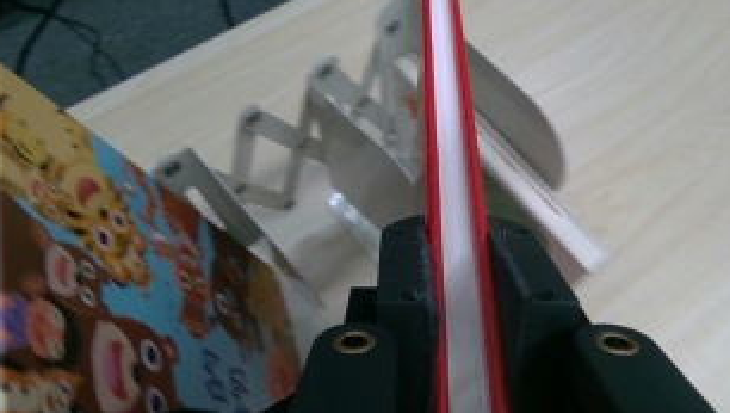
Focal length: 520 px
Out of the red book located at column 464, row 153 and the spot at pixel column 695, row 194, the one further from the camera is the spot at pixel column 695, row 194.
Out of the spot at pixel column 223, row 180 and the spot at pixel column 361, row 8, the one further from the camera is the spot at pixel column 361, row 8.
Out of the spot at pixel column 721, row 294 and the spot at pixel column 619, row 344, the one further from the camera is the spot at pixel column 721, row 294.
Out of the spot at pixel column 630, row 170 and the spot at pixel column 657, row 328, the one further from the camera is the spot at pixel column 630, row 170.
